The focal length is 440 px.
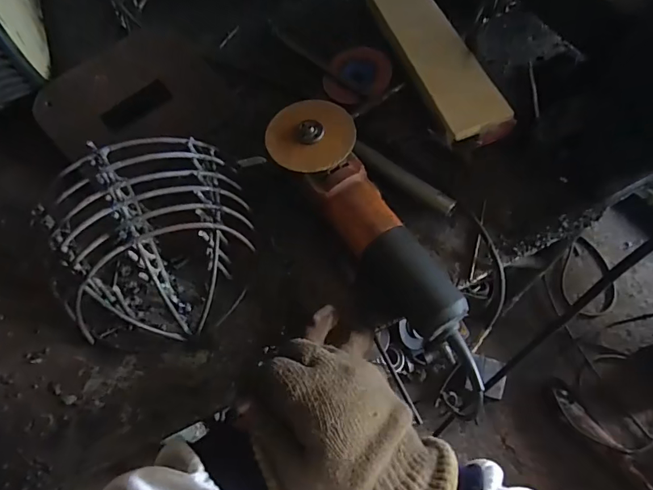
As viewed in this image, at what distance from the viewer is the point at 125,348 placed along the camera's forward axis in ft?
1.51

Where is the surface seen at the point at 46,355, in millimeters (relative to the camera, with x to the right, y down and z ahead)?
(-289, 114, 453)

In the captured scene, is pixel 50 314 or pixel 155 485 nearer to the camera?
pixel 155 485

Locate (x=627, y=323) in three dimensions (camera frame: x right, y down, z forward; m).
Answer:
(0.904, 0.235, 1.318)

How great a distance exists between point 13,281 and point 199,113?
29.2 centimetres

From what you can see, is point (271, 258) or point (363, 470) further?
point (271, 258)

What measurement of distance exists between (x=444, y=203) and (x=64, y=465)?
1.500ft

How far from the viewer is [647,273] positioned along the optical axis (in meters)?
1.38

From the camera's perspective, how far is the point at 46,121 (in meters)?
0.56

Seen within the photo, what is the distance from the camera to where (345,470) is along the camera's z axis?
0.25 metres

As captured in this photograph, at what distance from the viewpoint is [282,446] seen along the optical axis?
26.9 centimetres

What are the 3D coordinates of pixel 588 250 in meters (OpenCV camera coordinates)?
(0.838, 0.016, 1.403)

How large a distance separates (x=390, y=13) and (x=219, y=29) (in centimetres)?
25.7

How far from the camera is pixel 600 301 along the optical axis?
134.5 centimetres

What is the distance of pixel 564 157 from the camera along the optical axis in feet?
1.73

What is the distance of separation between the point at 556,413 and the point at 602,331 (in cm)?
31.1

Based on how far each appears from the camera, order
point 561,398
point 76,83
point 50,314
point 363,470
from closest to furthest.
point 363,470 → point 50,314 → point 76,83 → point 561,398

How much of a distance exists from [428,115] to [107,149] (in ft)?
1.22

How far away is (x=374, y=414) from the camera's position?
0.871ft

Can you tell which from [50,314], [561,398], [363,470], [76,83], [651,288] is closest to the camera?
[363,470]

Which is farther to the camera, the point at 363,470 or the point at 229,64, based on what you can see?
the point at 229,64

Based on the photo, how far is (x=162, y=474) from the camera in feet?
0.88

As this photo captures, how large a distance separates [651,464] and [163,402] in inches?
50.85
